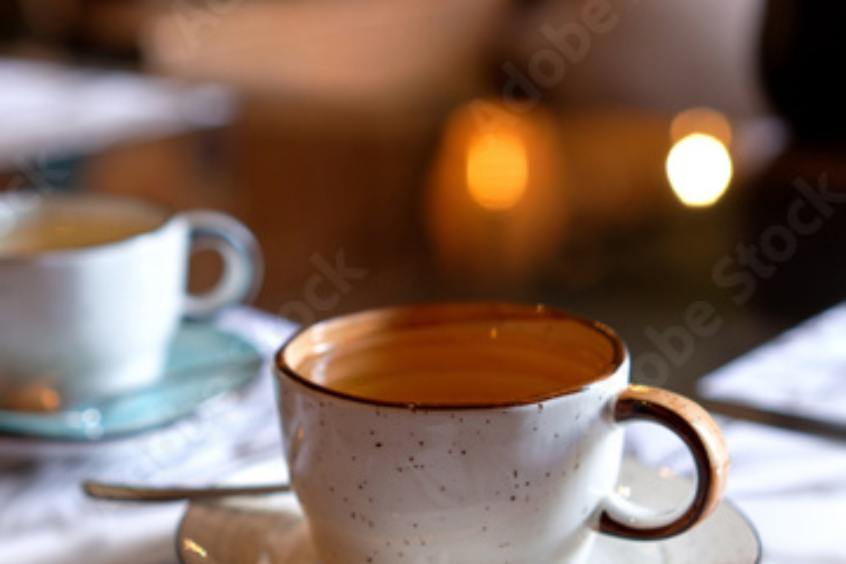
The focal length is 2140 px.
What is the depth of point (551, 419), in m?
0.558
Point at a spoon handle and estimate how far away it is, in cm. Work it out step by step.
Position in the image: (175, 492)
Opposite edges: (83, 489), (290, 487)
Apparent size = √((290 − 83)² + (489 − 487)²) = 207 px
True size ≈ 6.3 cm
Distance = focal length × true size ÷ apparent size = 2140 × 6.3 ÷ 207 = 65.1 cm
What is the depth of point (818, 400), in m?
0.740
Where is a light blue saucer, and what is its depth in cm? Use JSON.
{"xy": [128, 414], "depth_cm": 72.7}
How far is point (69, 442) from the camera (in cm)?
69.6
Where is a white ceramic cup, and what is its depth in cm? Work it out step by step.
Position in the image: (473, 454)
Opposite edges: (285, 440), (727, 464)
Apparent size = √((727 − 285)² + (464 − 440)²) = 443 px
True size ≈ 11.8 cm
Distance = focal length × true size ÷ apparent size = 2140 × 11.8 ÷ 443 = 57.0 cm
